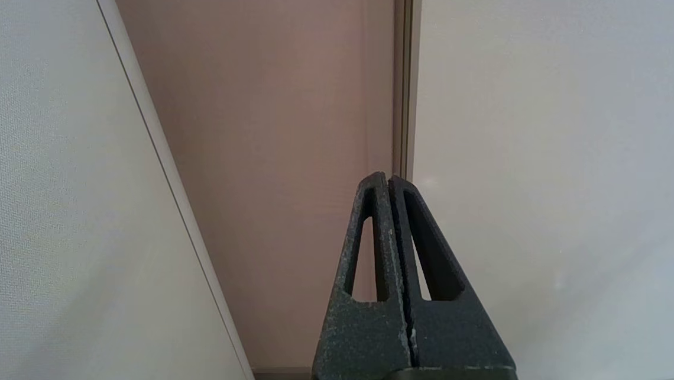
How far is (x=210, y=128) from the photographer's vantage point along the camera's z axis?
0.554 meters

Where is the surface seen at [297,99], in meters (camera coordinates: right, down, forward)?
(-0.053, -0.120, 0.520)

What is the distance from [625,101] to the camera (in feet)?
1.379

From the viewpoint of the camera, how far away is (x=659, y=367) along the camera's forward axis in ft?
2.401

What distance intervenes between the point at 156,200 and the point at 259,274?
1.045ft

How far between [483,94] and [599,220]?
0.269 meters

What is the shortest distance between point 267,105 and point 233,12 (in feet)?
0.391

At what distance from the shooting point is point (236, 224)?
0.648 m

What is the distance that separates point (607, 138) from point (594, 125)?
0.093ft

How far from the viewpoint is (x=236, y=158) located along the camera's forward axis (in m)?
0.578

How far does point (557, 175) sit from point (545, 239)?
10.9 cm

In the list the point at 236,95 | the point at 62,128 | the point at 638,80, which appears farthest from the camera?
the point at 236,95

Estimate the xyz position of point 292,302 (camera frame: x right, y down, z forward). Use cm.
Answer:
(-8.6, 22.1, 74.7)

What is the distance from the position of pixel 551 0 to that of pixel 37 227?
48.3 centimetres

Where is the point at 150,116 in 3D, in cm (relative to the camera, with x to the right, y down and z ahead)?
(-20.5, -8.0, 43.1)

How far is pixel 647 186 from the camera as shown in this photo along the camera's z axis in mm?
483

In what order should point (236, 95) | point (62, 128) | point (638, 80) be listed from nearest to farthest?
point (62, 128) < point (638, 80) < point (236, 95)

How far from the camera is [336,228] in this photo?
63.4cm

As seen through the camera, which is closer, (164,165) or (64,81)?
(64,81)

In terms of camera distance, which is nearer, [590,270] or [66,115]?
[66,115]

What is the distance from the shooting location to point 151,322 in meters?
0.407

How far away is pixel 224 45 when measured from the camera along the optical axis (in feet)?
1.604

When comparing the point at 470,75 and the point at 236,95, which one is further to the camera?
the point at 236,95
